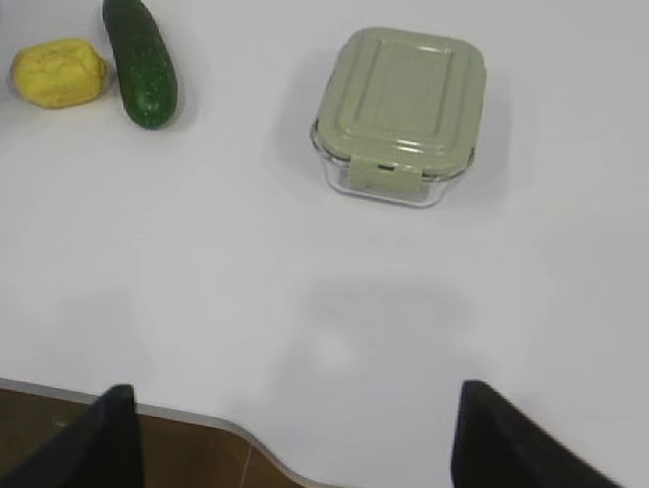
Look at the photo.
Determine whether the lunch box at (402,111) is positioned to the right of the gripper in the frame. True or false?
True
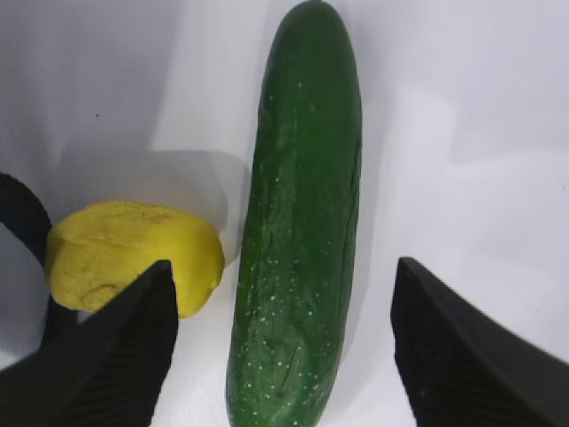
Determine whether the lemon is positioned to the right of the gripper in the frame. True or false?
False
